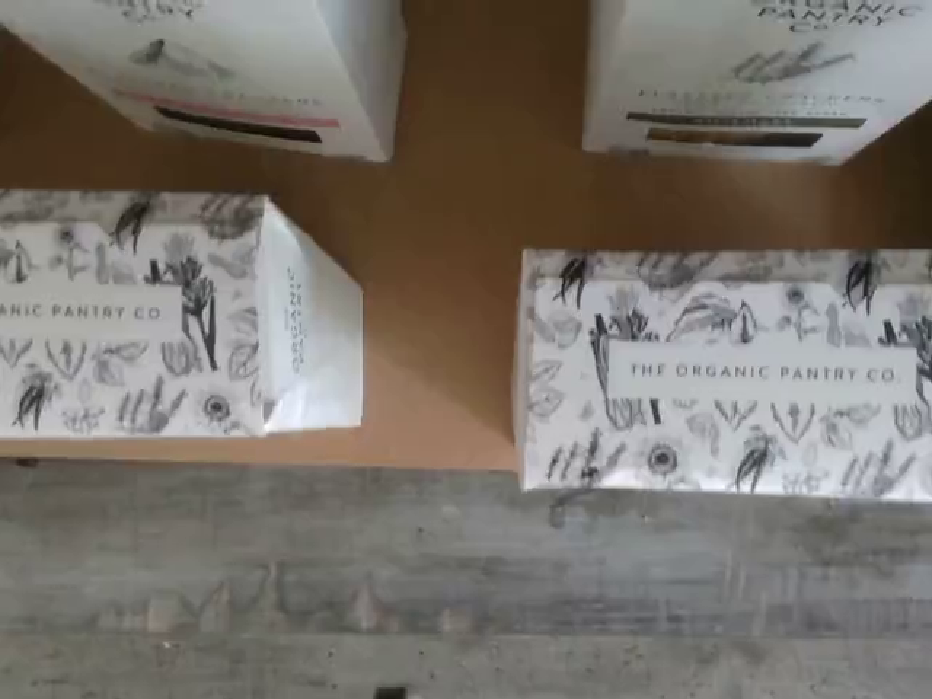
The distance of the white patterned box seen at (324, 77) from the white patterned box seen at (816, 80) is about 6.9 inches.
